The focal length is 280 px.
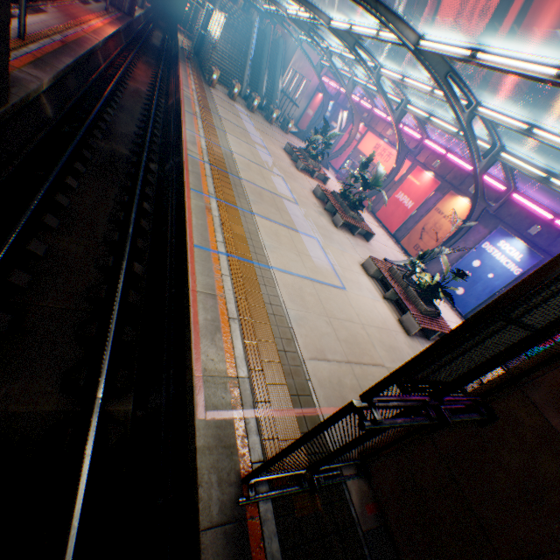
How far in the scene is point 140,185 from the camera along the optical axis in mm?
9359

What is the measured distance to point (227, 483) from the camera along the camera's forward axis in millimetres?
3836

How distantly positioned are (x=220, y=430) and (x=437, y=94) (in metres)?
14.5

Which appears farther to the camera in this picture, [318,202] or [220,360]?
[318,202]

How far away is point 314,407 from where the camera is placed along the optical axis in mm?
5578

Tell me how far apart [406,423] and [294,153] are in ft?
67.9

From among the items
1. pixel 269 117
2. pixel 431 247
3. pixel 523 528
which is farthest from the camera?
pixel 269 117

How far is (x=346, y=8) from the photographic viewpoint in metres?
29.8

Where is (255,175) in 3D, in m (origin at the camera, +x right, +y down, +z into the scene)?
(-1.19, -5.16, 13.81)

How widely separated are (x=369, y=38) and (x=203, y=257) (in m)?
10.5

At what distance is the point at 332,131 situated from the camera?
29328mm

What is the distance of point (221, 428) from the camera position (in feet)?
14.2

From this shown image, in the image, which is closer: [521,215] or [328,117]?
[521,215]

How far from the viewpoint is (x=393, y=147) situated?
22.1 m

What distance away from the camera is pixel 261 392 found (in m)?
5.14

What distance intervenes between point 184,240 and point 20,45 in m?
10.0

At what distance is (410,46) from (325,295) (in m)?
7.86

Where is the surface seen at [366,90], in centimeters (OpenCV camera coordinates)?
(623, -1369, 2023)

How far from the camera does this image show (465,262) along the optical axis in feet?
51.5

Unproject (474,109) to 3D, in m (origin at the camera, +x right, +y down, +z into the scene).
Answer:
(7.13, -6.23, 10.26)

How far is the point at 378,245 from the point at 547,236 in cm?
761

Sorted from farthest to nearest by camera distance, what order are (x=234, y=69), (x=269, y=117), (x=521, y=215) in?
1. (x=234, y=69)
2. (x=269, y=117)
3. (x=521, y=215)

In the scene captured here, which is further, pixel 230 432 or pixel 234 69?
pixel 234 69
